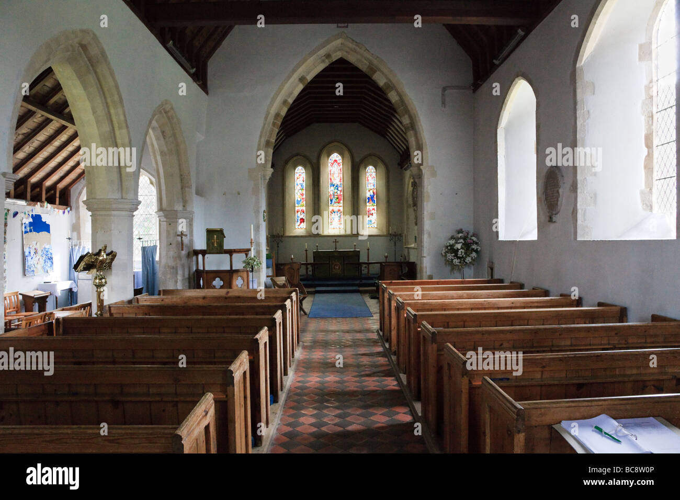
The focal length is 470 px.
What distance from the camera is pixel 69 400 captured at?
6.89 ft

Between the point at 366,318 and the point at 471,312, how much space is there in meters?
4.35

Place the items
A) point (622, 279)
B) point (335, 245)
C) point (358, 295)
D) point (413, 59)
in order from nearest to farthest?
point (622, 279) < point (413, 59) < point (358, 295) < point (335, 245)

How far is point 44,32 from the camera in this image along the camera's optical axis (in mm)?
3910

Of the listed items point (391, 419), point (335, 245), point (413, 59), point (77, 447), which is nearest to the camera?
point (77, 447)

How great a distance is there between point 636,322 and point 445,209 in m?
5.31

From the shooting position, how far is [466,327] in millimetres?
3742

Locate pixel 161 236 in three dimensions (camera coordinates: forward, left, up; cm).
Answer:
(777, 293, 23)

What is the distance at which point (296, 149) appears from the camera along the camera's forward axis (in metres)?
14.8

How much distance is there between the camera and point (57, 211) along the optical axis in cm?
1082

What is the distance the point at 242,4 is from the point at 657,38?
4902mm

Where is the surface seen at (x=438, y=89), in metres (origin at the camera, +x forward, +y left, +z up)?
(8.72, -1.81, 2.96)

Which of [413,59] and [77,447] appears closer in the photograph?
[77,447]

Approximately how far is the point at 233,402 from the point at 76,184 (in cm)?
1090

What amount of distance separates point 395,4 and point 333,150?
854 centimetres

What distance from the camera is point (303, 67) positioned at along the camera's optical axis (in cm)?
862

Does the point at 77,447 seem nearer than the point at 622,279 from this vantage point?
Yes

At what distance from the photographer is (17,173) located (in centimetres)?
942

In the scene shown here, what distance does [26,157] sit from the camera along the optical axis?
9.01 metres

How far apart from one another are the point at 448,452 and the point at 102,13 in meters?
5.20

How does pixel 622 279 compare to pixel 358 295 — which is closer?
pixel 622 279

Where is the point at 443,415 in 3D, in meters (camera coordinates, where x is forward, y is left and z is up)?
(3.08, -0.67, -1.07)

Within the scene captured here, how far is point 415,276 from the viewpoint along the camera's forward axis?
10.9 metres
